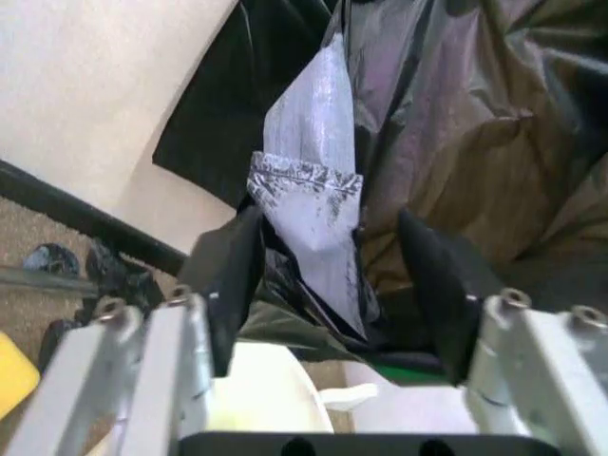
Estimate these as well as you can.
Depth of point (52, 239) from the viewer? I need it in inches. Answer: 17.6
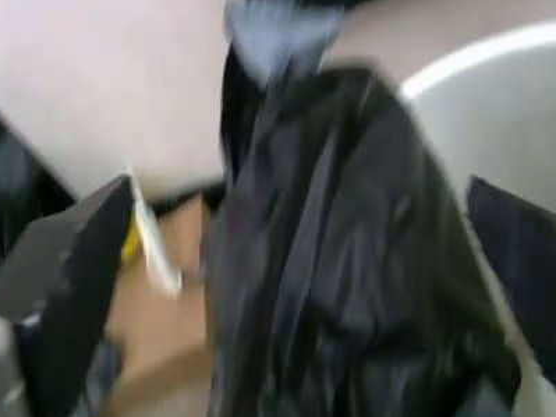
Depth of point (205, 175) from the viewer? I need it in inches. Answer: 26.6
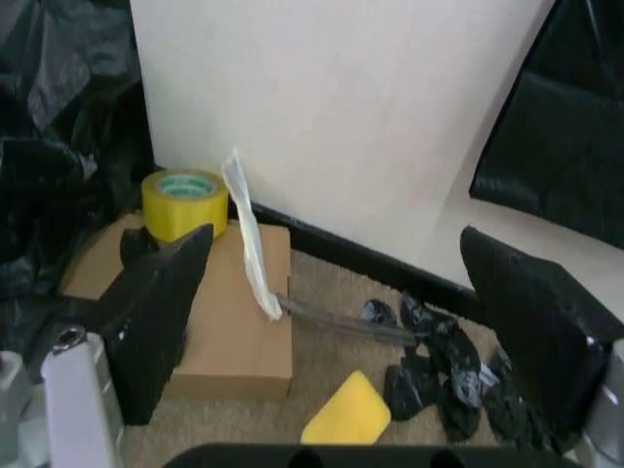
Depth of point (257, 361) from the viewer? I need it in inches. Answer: 15.3
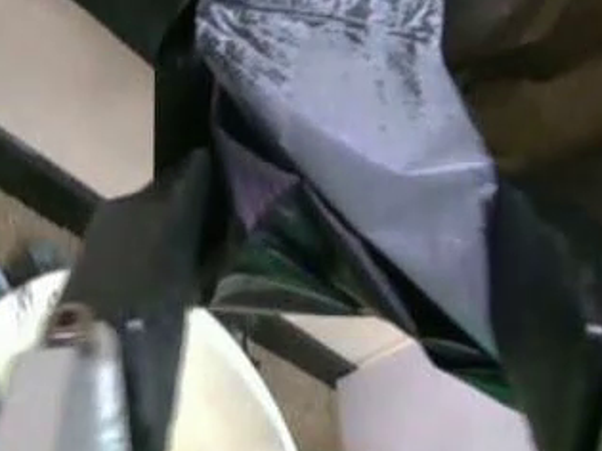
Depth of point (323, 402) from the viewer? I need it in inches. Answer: 35.5
